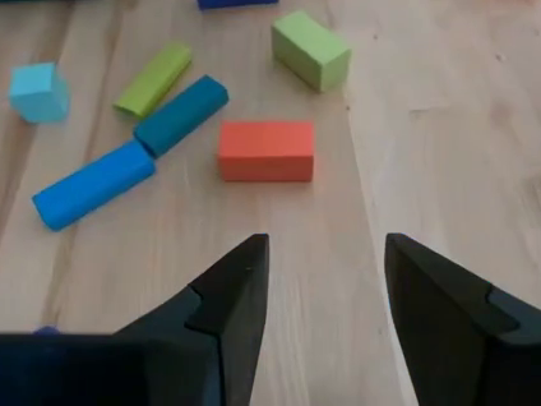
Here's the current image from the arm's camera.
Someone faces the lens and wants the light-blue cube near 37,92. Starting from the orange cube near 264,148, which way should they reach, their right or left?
Right
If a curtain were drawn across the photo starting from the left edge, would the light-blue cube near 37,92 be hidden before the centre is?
Yes
